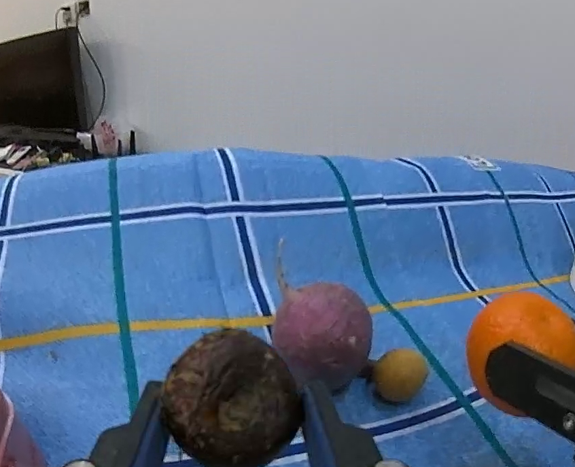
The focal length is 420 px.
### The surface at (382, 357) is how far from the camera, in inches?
About 7 inches from the camera.

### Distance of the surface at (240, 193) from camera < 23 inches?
Yes

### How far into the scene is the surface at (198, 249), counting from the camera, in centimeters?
That's 24 centimeters.

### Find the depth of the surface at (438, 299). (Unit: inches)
It's 10 inches away.

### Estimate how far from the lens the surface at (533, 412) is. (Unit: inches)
Looks like 4 inches.

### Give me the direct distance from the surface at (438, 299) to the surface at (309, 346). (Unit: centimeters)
About 13 centimeters apart.

